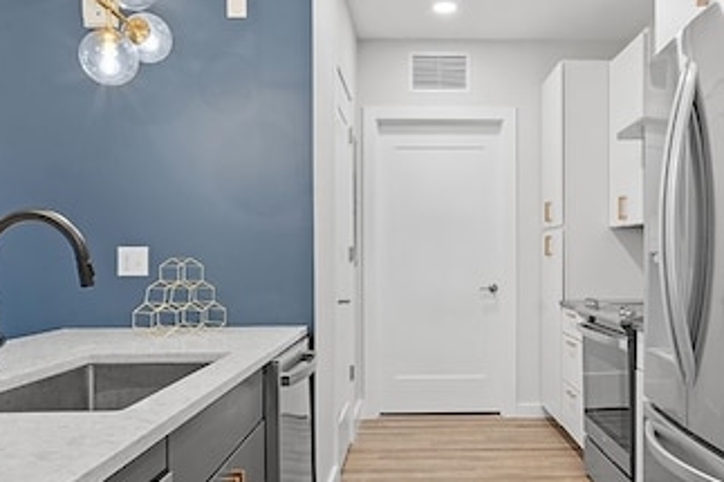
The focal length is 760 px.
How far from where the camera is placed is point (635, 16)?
4742 millimetres

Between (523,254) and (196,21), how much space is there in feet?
10.1

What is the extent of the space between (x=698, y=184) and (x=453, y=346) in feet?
12.6

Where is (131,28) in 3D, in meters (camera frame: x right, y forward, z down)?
(-0.70, 2.44, -0.65)

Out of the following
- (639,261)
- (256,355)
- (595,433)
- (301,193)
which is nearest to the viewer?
(256,355)

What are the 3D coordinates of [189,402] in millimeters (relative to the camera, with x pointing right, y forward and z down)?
(-303, 1390, 289)

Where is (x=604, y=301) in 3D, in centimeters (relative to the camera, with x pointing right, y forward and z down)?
(146, 445, 36)

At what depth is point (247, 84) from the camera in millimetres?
2970

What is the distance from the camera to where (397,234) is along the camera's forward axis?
18.0ft

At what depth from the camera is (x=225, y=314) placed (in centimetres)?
294

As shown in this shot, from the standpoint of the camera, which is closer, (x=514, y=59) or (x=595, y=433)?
(x=595, y=433)

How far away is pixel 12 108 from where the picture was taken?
301 centimetres

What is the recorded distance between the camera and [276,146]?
296 centimetres

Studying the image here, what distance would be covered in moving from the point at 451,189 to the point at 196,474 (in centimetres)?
412

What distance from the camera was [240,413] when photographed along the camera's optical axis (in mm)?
1904

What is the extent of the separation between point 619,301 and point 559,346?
50 centimetres

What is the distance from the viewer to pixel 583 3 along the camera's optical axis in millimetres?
4501

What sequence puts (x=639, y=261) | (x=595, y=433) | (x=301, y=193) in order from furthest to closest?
(x=639, y=261)
(x=595, y=433)
(x=301, y=193)

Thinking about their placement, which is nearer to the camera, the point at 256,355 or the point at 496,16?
the point at 256,355

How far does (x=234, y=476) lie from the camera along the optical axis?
1789 millimetres

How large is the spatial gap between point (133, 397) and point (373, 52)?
3.76 meters

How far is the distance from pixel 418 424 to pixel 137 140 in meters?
2.94

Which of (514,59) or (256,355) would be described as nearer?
(256,355)
